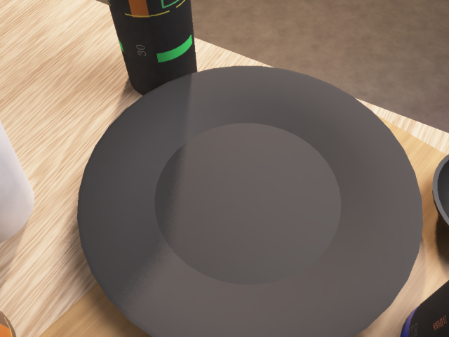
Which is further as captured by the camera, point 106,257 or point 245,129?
point 245,129

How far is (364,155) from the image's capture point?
1.010 feet

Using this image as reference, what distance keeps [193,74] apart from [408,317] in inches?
9.09

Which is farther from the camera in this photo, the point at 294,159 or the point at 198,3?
the point at 198,3

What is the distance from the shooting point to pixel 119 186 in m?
0.298

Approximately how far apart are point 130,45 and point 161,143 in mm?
77

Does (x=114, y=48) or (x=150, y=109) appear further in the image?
(x=114, y=48)

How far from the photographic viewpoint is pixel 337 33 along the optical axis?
1709 millimetres

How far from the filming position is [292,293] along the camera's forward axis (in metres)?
0.258

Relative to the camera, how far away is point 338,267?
266 mm

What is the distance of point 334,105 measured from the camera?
330mm

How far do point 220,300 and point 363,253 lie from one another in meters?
0.093

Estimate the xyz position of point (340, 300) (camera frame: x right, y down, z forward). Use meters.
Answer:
(0.067, 0.076, 0.249)

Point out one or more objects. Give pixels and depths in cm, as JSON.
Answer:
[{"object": "plate", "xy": [250, 208], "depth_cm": 29.5}]

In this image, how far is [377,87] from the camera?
5.050 ft

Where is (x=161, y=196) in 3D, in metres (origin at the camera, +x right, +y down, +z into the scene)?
(-0.044, 0.020, 0.302)

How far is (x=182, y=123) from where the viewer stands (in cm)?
33.3

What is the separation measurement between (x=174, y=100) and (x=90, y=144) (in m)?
0.074
